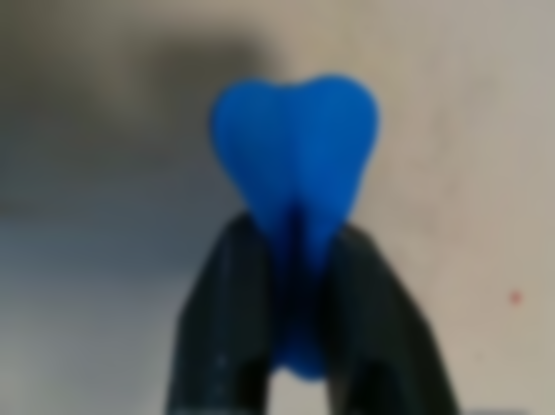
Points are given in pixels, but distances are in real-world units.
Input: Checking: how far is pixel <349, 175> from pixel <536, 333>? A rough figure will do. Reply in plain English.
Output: Between pixel <349, 175> and pixel <536, 333>, the distance is 10 cm.
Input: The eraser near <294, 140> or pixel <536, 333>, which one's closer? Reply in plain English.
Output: Between pixel <536, 333> and the eraser near <294, 140>, the one closer to the camera is the eraser near <294, 140>.
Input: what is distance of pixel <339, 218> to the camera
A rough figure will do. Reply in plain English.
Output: The z-distance from the camera to pixel <339, 218> is 10 cm.
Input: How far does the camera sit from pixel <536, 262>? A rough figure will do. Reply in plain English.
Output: The range from the camera to pixel <536, 262> is 16 cm.
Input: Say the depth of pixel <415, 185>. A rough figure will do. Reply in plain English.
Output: From the viewpoint of this photo, pixel <415, 185> is 15 cm away.
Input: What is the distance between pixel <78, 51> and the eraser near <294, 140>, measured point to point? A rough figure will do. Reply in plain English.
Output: Going straight from pixel <78, 51> to the eraser near <294, 140> covers 8 cm.
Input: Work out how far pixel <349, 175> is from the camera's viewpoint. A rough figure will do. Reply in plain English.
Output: Seen from the camera, pixel <349, 175> lies at a depth of 10 cm.
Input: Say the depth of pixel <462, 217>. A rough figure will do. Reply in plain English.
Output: The range from the camera to pixel <462, 217> is 15 cm.
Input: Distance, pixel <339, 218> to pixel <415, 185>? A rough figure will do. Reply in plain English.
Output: Pixel <415, 185> lies at a distance from pixel <339, 218> of about 6 cm.
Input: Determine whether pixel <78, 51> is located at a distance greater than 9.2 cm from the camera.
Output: Yes.
